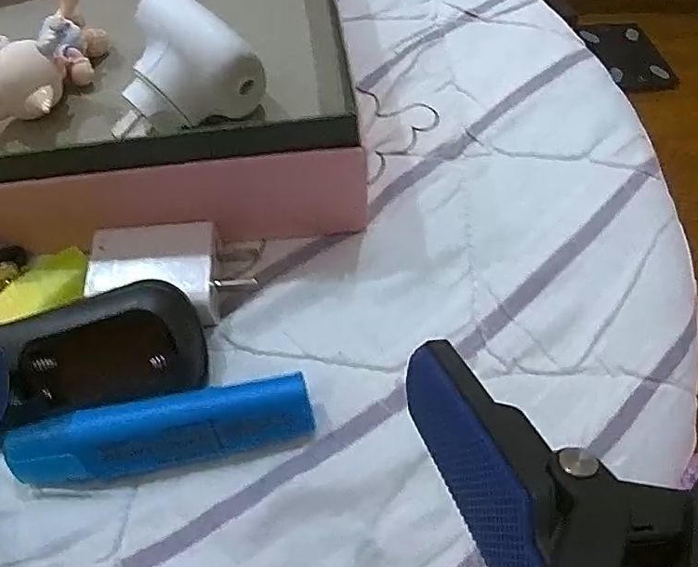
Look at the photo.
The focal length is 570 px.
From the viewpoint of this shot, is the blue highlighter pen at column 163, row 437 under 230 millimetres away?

Yes.

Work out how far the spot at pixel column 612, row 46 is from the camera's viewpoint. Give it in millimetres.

Looks like 1345 millimetres.

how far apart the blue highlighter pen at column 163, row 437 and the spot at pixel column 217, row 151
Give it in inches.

approx 3.7 inches

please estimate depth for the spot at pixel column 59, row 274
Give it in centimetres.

I'd estimate 19.9 centimetres.

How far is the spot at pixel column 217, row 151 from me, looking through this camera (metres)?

0.181 metres or so.

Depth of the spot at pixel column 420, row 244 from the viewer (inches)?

Roughly 8.6 inches from the viewpoint.

